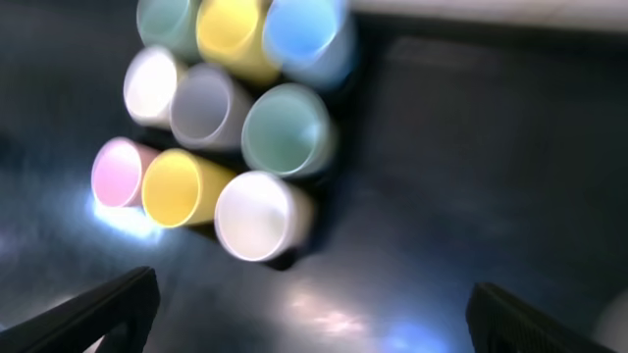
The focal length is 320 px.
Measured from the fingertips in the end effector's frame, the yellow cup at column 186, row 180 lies 5.5 inches left, 3.6 inches down and 9.0 inches forward.
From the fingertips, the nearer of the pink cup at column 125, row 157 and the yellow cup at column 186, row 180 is the yellow cup.
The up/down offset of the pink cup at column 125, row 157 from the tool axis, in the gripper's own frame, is 2.9 inches down.
